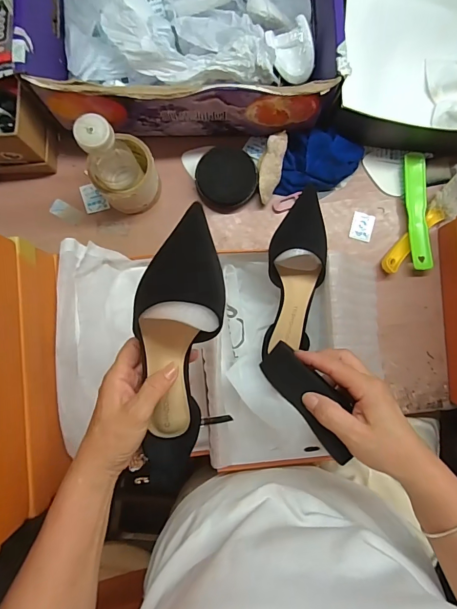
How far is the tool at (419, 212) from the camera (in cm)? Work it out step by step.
Edges: (413, 152), (422, 271)
Physical size across the line of sight ≈ 19.2 cm
Size in pixels = √((422 - 413)² + (271 - 152)²) = 119 px
Focal length ≈ 380 px
Distance = focal length · physical size / size in pixels = 380 · 19.2 / 119 = 61.3 cm
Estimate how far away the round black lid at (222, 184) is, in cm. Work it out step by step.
Edges: (226, 147), (226, 213)
Physical size across the line of sight ≈ 10.4 cm
Size in pixels = 213 - 147 = 66 px
Distance = focal length · physical size / size in pixels = 380 · 10.4 / 66 = 59.9 cm
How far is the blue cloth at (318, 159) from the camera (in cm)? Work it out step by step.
Edges: (282, 163), (360, 162)
Physical size across the line of sight ≈ 12.1 cm
Size in pixels = √((360 - 282)² + (163 - 162)²) = 78 px
Distance = focal length · physical size / size in pixels = 380 · 12.1 / 78 = 58.9 cm
